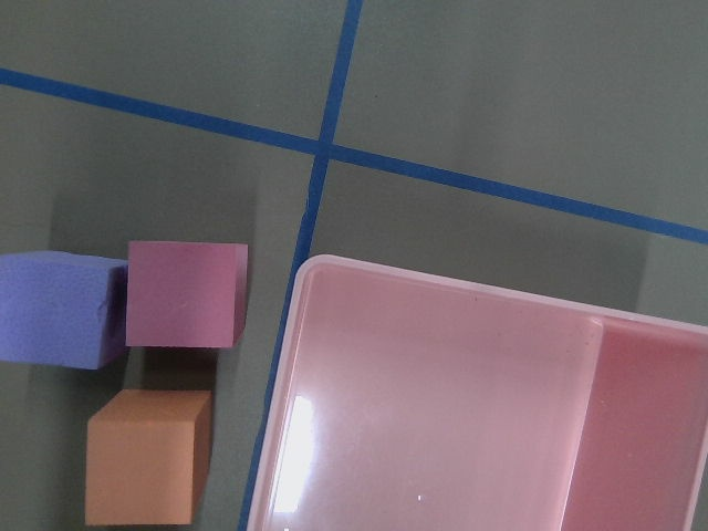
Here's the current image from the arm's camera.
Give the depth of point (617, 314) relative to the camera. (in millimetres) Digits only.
270
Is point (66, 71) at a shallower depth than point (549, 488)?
yes
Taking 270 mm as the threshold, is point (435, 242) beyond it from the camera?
yes
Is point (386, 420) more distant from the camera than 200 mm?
yes
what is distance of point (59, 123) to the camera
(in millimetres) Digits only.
331
